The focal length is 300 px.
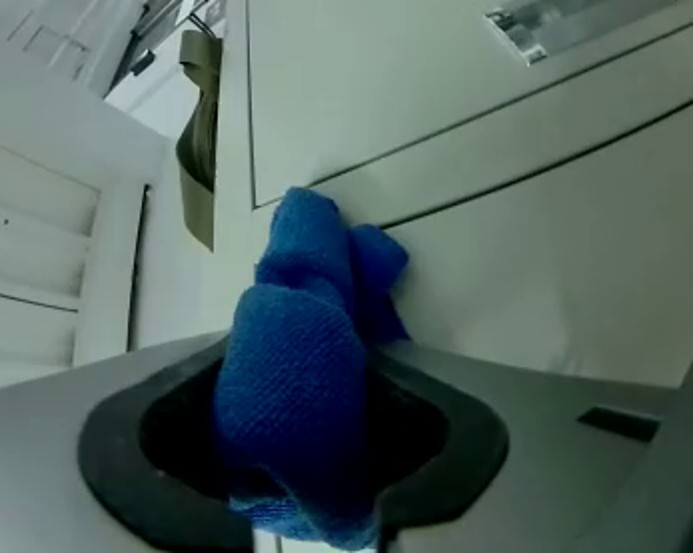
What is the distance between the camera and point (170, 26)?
2.21 metres

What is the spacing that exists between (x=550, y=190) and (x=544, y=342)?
0.168 ft

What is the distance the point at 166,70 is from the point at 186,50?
155.3cm

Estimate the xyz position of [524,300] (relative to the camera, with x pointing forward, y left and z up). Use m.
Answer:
(0.100, -0.059, -0.010)

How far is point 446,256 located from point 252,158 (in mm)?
120

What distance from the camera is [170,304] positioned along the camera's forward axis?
0.82m

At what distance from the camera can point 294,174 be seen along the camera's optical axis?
14.6cm

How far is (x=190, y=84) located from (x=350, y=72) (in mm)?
1321

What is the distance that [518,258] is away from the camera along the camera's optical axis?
0.336 ft

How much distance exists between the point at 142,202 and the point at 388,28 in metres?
1.17

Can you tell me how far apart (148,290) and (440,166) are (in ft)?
3.36

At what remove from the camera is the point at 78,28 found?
2052mm

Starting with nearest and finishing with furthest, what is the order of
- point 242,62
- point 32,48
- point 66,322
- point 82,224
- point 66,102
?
1. point 242,62
2. point 66,102
3. point 66,322
4. point 82,224
5. point 32,48

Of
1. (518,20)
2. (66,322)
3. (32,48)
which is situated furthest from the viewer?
(32,48)

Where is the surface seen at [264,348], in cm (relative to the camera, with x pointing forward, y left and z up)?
(8.3, 2.2, -2.0)

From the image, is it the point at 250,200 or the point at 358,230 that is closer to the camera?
the point at 358,230

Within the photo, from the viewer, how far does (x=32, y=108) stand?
53.1 centimetres

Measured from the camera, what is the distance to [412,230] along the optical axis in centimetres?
11.9

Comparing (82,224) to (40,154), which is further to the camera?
(82,224)

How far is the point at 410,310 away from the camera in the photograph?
118 mm

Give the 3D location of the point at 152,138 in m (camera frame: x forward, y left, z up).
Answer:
(0.942, 0.761, 0.514)

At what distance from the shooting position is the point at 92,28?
7.307 feet
